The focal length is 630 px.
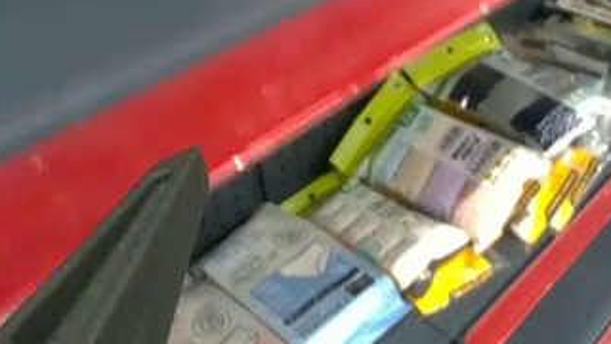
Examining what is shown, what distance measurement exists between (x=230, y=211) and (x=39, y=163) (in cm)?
53.3

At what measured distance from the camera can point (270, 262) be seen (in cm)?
66.3

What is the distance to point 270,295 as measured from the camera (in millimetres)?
631

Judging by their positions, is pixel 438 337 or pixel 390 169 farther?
pixel 390 169

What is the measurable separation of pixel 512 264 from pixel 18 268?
561 mm

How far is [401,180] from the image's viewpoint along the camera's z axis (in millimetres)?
742

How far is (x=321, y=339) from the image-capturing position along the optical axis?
585 millimetres

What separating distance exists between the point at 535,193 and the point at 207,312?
0.373 metres

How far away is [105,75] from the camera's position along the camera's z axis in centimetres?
23.0

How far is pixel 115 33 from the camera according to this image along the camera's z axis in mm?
253

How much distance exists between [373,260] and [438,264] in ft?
0.237

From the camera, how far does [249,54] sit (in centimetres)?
24.7

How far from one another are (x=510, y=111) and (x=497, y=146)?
0.054m

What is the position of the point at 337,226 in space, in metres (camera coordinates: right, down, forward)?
(0.037, 0.062, 0.701)

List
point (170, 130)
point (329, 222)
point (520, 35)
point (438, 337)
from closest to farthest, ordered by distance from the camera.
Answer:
1. point (170, 130)
2. point (438, 337)
3. point (329, 222)
4. point (520, 35)

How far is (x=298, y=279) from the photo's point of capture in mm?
640

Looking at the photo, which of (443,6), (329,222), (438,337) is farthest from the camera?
(329,222)

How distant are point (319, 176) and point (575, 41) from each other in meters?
0.460

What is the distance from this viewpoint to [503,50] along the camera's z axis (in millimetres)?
818

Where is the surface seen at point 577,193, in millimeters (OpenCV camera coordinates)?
(320, 26, 702)

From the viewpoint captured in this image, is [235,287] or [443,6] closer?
[443,6]

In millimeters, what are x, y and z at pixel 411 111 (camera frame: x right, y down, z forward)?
(135, -74, 782)

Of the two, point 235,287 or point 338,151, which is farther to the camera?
point 338,151
